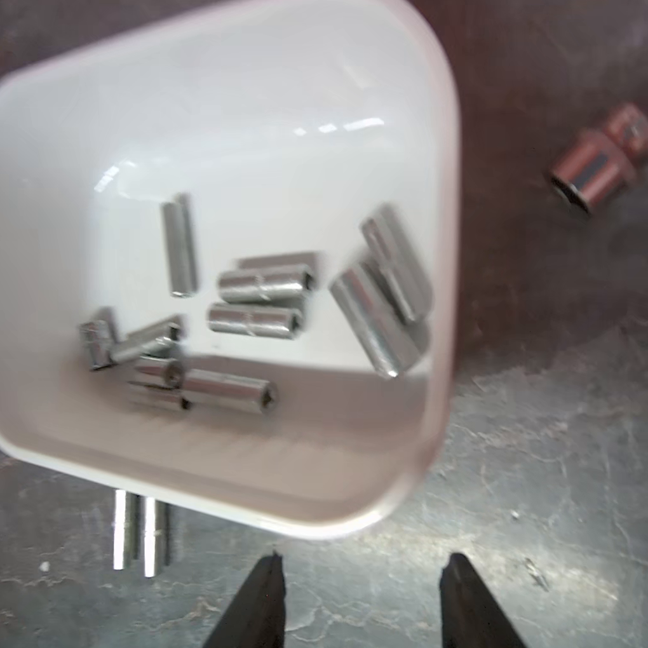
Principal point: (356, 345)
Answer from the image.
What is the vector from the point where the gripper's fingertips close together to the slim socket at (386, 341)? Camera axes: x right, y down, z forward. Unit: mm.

(12, -50, 82)

